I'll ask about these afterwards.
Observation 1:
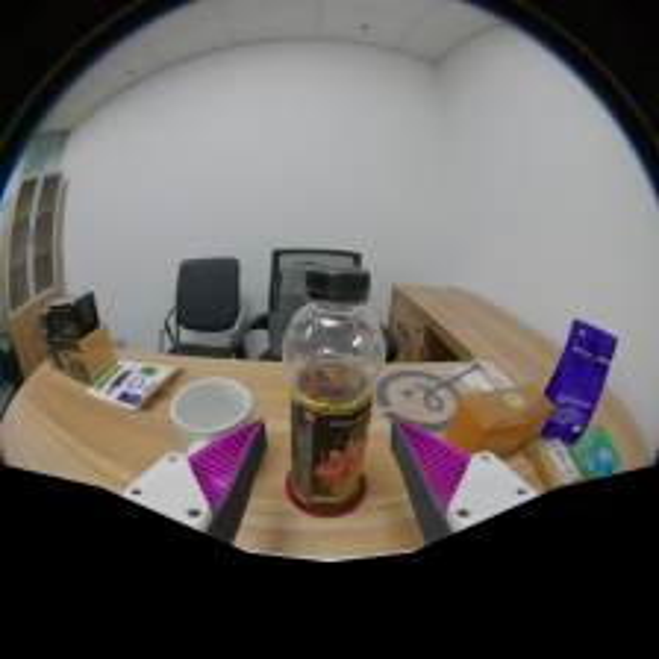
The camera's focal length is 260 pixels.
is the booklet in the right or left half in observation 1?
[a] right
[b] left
b
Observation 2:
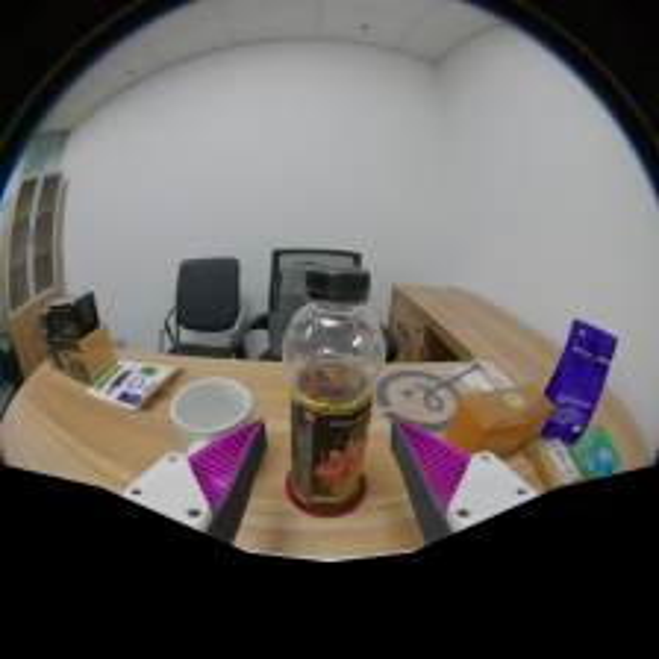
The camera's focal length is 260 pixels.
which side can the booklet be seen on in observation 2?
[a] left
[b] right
a
